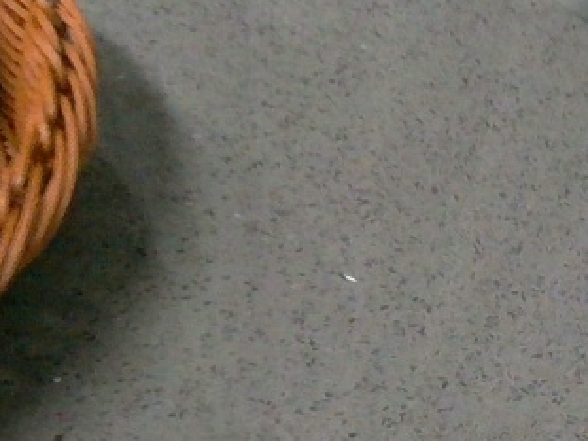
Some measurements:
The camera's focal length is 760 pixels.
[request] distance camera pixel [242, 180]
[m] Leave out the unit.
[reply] 0.321
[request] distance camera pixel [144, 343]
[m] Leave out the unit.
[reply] 0.276
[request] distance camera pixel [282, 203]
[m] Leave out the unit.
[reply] 0.313
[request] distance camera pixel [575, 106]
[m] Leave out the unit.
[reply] 0.343
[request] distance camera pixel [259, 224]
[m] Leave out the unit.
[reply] 0.307
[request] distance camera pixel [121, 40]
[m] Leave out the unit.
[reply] 0.372
